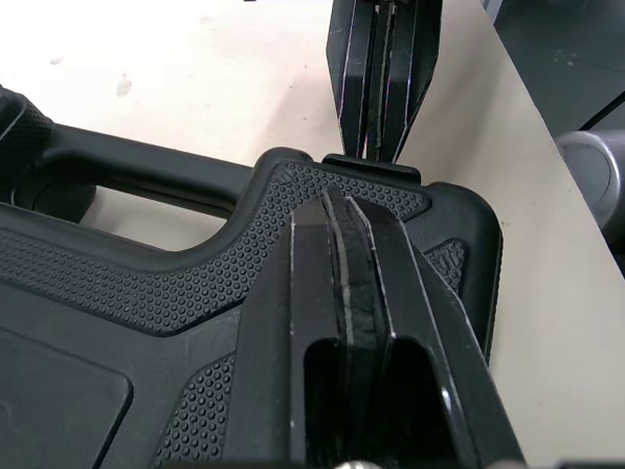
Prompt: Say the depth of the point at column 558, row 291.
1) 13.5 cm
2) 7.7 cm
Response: 1)

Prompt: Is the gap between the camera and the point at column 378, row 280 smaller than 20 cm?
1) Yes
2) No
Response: 1)

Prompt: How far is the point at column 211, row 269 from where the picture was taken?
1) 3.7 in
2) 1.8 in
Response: 1)

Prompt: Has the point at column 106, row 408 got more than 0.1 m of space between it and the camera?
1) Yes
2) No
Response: 2)

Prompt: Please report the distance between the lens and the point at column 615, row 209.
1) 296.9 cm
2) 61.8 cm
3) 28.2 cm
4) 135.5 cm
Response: 3)

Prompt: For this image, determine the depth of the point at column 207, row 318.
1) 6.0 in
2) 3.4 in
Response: 2)

